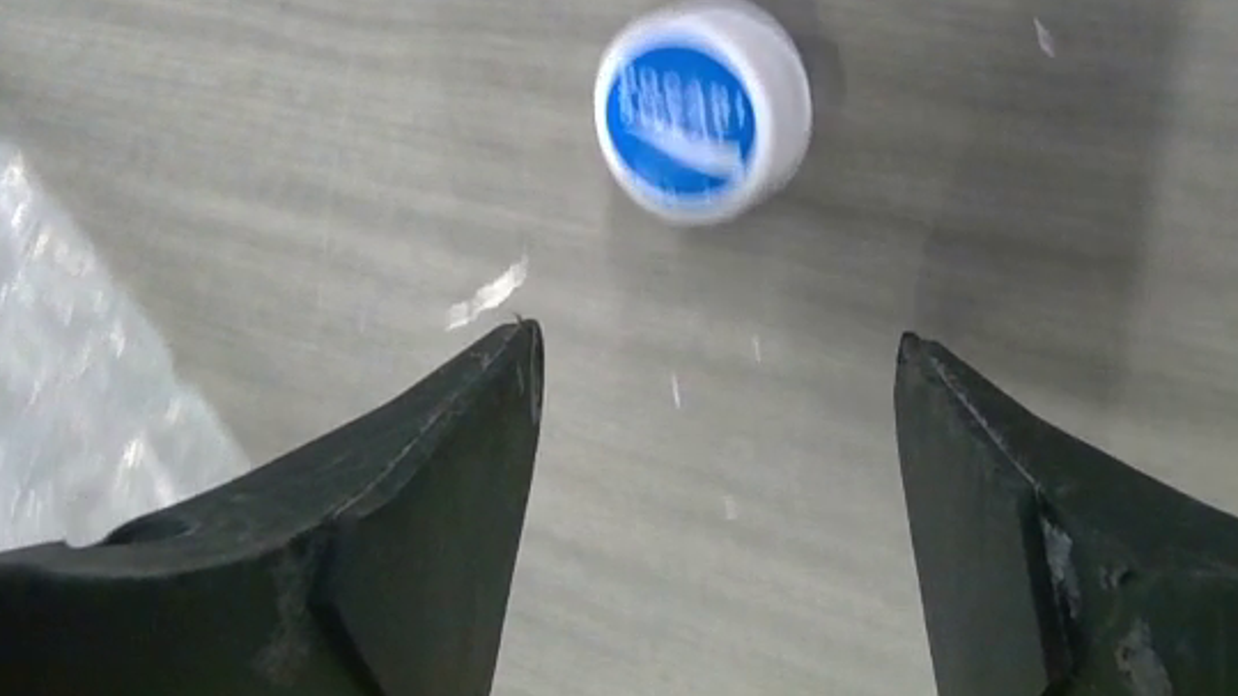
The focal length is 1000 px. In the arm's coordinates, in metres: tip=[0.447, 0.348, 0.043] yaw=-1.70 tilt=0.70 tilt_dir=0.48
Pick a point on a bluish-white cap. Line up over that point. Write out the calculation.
Bluish-white cap: at (703, 109)
Going straight down, the gripper lands at: (762, 314)
Offset right in the picture ≈ -0.003 m
Offset up in the picture ≈ 0.037 m
Picture right, in the arm's axes = (cos(yaw), sin(yaw)) = (cos(-1.70), sin(-1.70)) = (-0.129, -0.992)
Picture up, in the arm's axes = (-sin(yaw), cos(yaw)) = (0.992, -0.129)
Move = offset right × picture right + offset up × picture up = -0.003 × (-0.129, -0.992) + 0.037 × (0.992, -0.129) = (0.037, -0.002) m
Target = tip + move = (0.447, 0.348) + (0.037, -0.002) = (0.484, 0.346) m
Length of the move = √(0.037² + (-0.002)²) = 0.037 m
Already lined up (within 0.02 m)? 0.037 ≥ 0.02, so no
